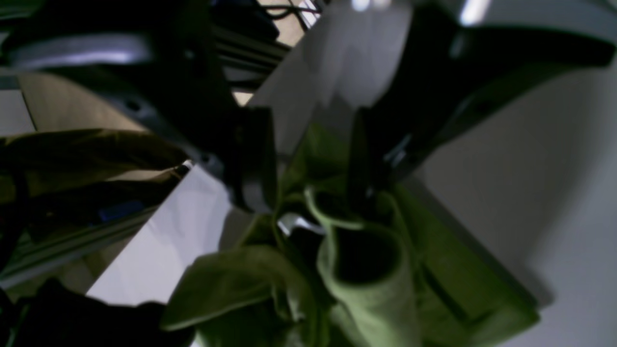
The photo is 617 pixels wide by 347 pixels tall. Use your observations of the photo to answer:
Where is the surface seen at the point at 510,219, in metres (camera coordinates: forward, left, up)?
(0.138, -0.108, -0.025)

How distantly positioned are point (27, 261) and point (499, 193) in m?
0.987

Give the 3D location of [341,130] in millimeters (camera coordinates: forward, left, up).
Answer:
(172, -23, 29)

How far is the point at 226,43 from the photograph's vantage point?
26.7 centimetres

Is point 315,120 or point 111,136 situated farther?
point 111,136

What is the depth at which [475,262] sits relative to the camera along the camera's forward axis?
0.147 meters

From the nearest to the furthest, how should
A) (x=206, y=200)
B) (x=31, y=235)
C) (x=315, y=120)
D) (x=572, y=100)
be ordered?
1. (x=572, y=100)
2. (x=315, y=120)
3. (x=206, y=200)
4. (x=31, y=235)

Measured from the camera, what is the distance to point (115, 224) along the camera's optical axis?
86.0 cm

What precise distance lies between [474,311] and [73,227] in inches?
39.60

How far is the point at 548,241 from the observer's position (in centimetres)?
13.1

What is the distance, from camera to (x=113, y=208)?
873 millimetres

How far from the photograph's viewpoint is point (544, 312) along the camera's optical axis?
0.137m

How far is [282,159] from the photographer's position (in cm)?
19.9

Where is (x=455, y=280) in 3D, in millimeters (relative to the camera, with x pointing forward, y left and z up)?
(152, -87, -64)

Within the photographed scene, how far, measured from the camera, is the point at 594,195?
0.120 m

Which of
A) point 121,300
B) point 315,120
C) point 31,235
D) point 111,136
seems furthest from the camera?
point 111,136

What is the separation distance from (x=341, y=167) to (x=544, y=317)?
138 mm

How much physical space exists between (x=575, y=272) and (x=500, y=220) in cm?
4.3

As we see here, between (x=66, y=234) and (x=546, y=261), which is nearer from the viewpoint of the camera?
(x=546, y=261)

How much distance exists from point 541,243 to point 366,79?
0.427 feet

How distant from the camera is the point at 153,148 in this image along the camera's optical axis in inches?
40.94

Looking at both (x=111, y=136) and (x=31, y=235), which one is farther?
(x=111, y=136)

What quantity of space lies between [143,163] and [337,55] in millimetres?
1054
